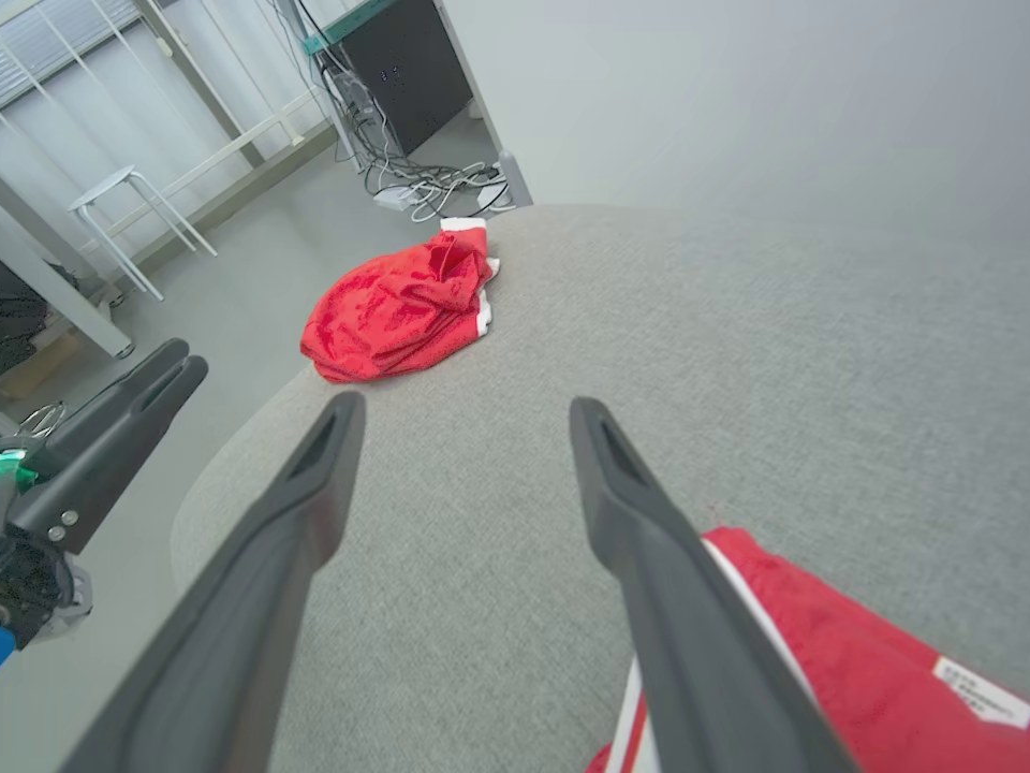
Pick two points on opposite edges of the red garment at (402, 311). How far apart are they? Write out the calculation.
Physical size: about 17.5 cm
Endpoints: (314, 360), (495, 261)
Size in the image = sqrt((495 - 314)^2 + (360 - 261)^2) = 206 px
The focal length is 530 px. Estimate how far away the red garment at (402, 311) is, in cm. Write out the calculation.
Depth = focal length * physical size / size in the image = 530 * 17.5 / 206 = 45.0 cm
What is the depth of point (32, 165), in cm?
236.5
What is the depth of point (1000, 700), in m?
0.147
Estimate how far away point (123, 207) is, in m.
2.590
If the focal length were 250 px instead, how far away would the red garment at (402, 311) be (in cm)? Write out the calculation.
Depth = focal length * physical size / size in the image = 250 * 17.5 / 206 = 21.2 cm
